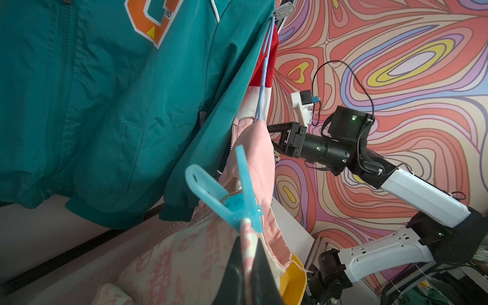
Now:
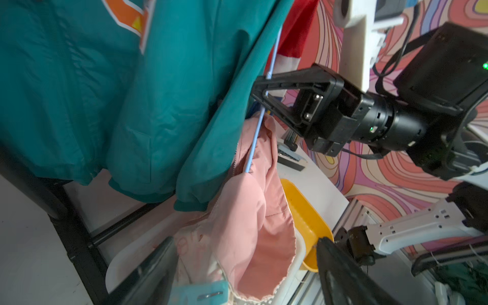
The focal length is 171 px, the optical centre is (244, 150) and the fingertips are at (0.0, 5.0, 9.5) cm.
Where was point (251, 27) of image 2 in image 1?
[239, 42]
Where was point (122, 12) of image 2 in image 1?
[140, 21]
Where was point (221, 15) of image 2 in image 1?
[217, 34]
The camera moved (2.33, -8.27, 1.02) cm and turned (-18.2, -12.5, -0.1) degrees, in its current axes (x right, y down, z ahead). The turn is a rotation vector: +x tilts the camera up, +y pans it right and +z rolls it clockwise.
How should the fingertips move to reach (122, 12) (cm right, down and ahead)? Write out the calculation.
In image 1: (140, 21)
Lens distortion: small, but non-square pixels can throw off triangulation
Depth by eye ≈ 15.6 cm
Right of the camera ≈ -11.3 cm
Down from the camera ≈ -11.8 cm
Offset = (right, down, depth) - fingertips = (-11.3, -11.8, 15.6) - (0.0, 5.0, 9.5) = (-11.3, -16.8, 6.1) cm
Between the fingers? no
